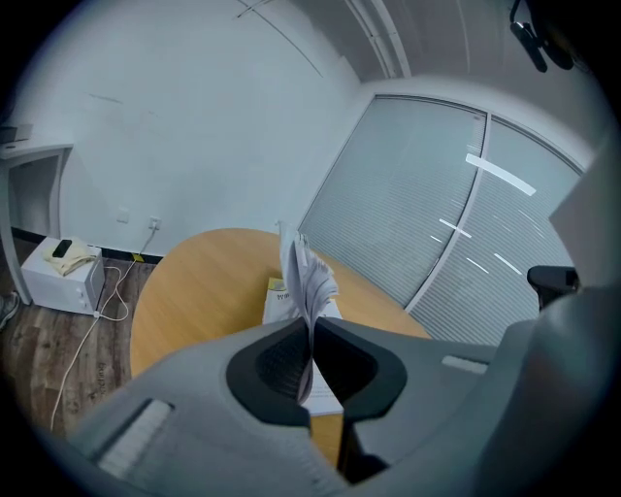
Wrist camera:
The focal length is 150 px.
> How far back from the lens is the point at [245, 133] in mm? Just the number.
894
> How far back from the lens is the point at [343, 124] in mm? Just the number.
1242
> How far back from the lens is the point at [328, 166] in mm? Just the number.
1275
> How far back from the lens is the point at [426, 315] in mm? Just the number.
687
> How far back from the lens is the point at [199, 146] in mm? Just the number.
748
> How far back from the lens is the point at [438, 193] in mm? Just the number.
737
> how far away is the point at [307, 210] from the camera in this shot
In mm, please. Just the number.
1364
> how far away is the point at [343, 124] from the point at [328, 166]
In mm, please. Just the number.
544
